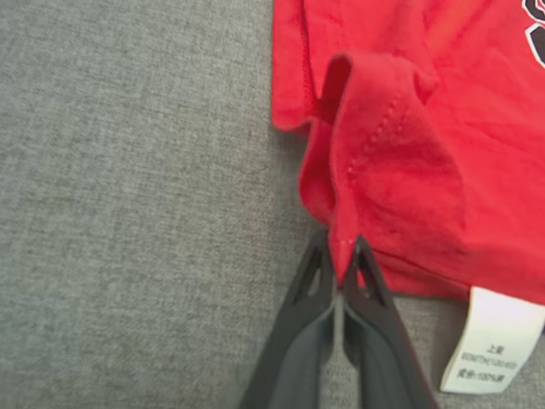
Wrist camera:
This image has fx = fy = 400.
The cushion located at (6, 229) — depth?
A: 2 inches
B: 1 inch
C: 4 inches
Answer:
C
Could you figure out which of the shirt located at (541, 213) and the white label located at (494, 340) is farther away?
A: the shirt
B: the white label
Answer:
A
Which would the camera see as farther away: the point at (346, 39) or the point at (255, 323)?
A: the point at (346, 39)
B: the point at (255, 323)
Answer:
A
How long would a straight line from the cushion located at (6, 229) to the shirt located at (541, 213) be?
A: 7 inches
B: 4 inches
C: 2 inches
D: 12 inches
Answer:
A
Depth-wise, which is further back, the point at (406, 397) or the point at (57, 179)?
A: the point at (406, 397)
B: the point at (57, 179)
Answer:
B
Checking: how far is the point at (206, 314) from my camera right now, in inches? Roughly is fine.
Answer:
4 inches
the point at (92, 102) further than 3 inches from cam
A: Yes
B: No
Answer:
A
